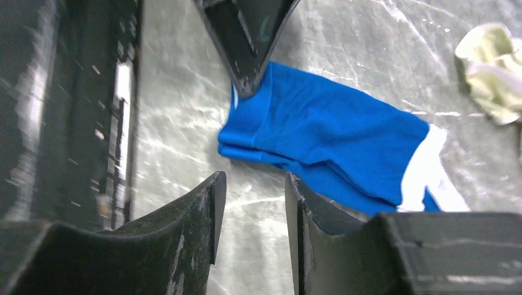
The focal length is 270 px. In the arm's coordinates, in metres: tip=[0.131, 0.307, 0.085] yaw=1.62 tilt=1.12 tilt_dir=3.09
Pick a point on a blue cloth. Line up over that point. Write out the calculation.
Blue cloth: at (312, 127)
Spot straight below the gripper: (242, 189)
Gap right in the image ≈ 0.052 m
Gap up in the image ≈ 0.048 m
Image right, in the arm's axes = (cos(yaw), sin(yaw)) = (cos(1.62), sin(1.62)) = (-0.049, 0.999)
Image up, in the arm's axes = (-sin(yaw), cos(yaw)) = (-0.999, -0.049)
Move = gap right × image right + gap up × image up = 0.052 × (-0.049, 0.999) + 0.048 × (-0.999, -0.049) = (-0.051, 0.050) m
Target = tip + move = (0.131, 0.307) + (-0.051, 0.050) = (0.080, 0.357) m
Length of the move = √((-0.051)² + 0.050²) = 0.071 m
Lined up before moving (within 0.02 m)? 0.071 ≥ 0.02, so no
